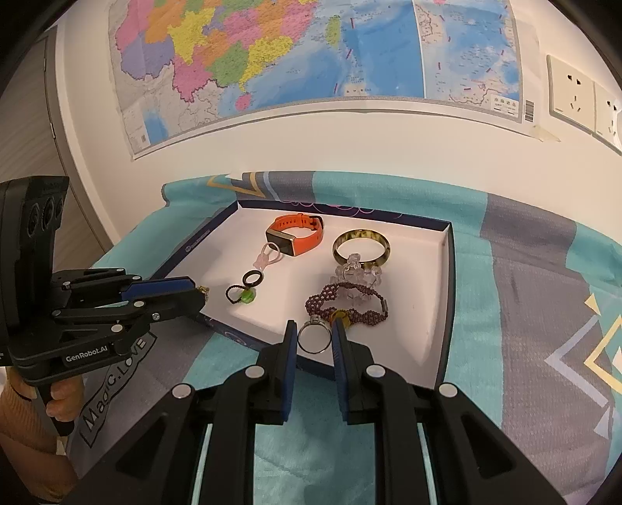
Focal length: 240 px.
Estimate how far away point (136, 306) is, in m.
0.112
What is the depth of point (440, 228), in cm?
23.5
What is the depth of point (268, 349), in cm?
9.6
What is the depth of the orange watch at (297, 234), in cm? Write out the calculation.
Physical size ≈ 6.4 cm
Edges: (266, 234), (322, 234)
Size in pixels = 322 - 266 = 56 px
Depth = focal length * physical size / size in pixels = 240 * 6.4 / 56 = 27.4 cm
